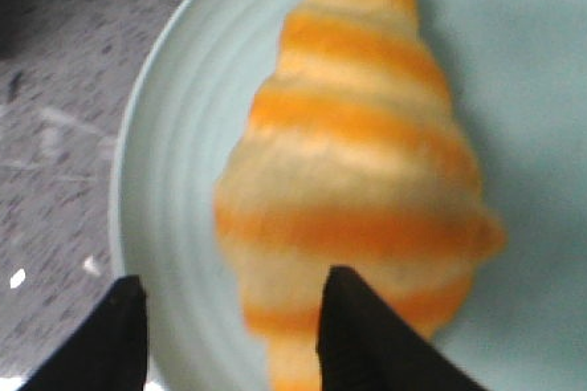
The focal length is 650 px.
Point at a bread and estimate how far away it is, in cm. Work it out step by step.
Position in the image: (353, 170)
Endpoints: (220, 244), (472, 150)
Size in pixels = √((472 − 220)² + (244 − 150)²) = 269 px
Real size ≈ 7.9 cm
Distance from the camera = focal length × real size / size in pixels = 650 × 7.9 / 269 = 19.1 cm
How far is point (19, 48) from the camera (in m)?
0.247
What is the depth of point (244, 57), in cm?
22.9
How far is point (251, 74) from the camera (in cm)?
22.8
